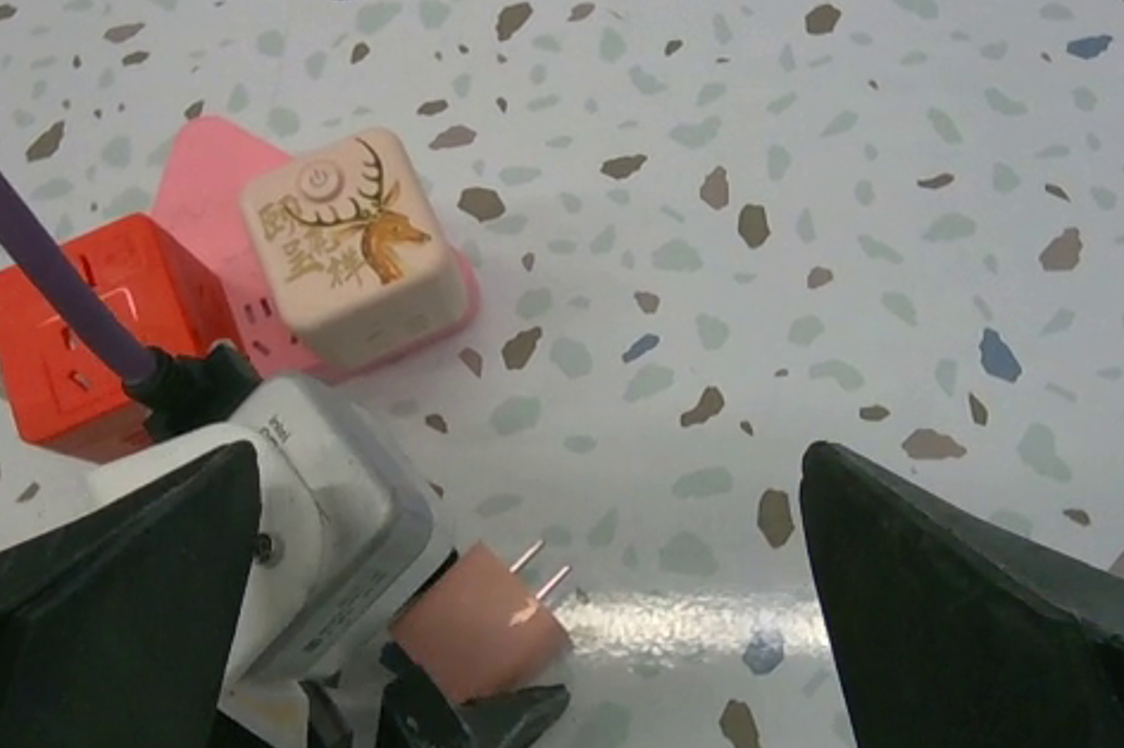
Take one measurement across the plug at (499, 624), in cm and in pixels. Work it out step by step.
Actual span ≈ 4.3 cm
Edge pixels: (449, 569), (541, 669)
Span in pixels = √((541 − 449)² + (669 − 569)²) = 136 px
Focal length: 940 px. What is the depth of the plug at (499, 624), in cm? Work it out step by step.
Depth = focal length × actual span / span in pixels = 940 × 4.3 / 136 = 29.7 cm
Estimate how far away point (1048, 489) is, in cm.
31.8
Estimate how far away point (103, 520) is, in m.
0.109
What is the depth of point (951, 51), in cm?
40.0
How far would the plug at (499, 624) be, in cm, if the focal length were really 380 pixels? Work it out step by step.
Depth = focal length × actual span / span in pixels = 380 × 4.3 / 136 = 12.0 cm
